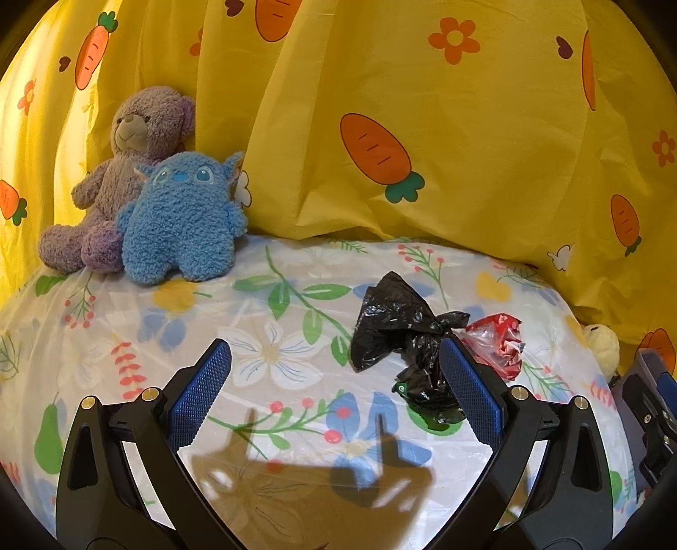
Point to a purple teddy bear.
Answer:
(114, 177)

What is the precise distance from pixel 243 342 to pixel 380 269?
210 mm

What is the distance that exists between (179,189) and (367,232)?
293 mm

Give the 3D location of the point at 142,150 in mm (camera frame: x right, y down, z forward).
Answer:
(-339, -210, 324)

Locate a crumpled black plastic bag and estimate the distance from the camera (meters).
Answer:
[398,334], 0.242 meters

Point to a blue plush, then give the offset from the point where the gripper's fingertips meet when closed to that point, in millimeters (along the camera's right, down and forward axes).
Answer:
(181, 216), offset (-194, -101, 149)

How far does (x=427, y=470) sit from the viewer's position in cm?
14.9

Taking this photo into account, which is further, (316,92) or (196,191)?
(196,191)

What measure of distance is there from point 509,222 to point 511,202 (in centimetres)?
3.5

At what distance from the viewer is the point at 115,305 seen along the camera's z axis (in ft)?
0.78

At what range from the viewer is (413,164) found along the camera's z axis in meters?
0.36

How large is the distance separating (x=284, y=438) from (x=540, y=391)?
0.919 feet

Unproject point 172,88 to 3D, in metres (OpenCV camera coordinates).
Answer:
(-0.302, -0.336, 0.316)

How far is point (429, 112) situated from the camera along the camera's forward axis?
30.3cm

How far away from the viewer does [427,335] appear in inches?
8.99

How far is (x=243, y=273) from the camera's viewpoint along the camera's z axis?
0.32 meters

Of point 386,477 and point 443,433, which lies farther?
point 443,433

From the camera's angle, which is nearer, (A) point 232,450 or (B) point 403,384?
(A) point 232,450

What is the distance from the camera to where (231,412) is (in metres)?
0.18

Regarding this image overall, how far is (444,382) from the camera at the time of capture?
19.1 centimetres
